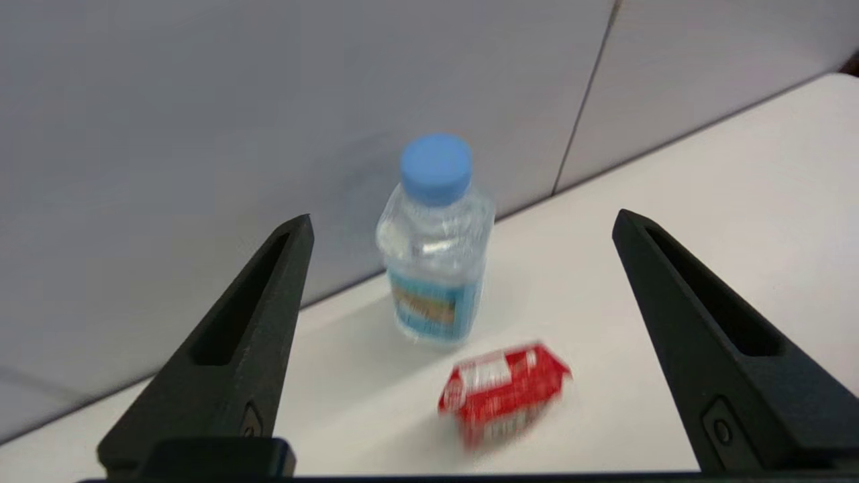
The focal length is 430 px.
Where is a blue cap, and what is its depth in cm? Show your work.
Position in the image: (437, 155)
Endpoints: (400, 170), (471, 170)
Size in the image = 471 - 400 = 71 px
Real size: about 3.4 cm
Depth = focal length * real size / size in the image = 430 * 3.4 / 71 = 20.6 cm
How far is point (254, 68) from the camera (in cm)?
18.1
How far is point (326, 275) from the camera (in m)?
0.33
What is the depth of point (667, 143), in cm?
44.2
